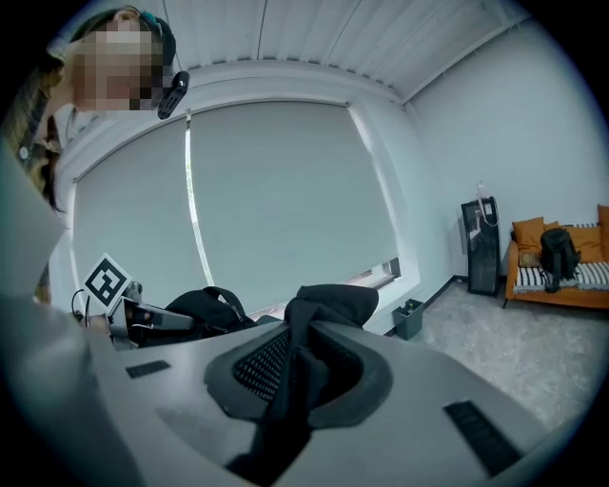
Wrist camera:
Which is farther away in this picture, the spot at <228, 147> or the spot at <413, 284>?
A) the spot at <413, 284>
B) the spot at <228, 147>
A) the spot at <413, 284>
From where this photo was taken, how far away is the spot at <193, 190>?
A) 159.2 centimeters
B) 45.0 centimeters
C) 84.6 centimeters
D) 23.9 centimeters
C) 84.6 centimeters
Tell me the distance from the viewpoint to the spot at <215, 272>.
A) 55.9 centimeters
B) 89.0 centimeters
B) 89.0 centimeters
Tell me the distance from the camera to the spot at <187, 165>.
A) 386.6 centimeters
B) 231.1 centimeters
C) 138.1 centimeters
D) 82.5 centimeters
D) 82.5 centimeters
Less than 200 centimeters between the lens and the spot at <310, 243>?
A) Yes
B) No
A) Yes
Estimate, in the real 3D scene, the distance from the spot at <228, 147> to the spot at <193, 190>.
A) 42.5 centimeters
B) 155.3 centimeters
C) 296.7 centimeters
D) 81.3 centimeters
A) 42.5 centimeters
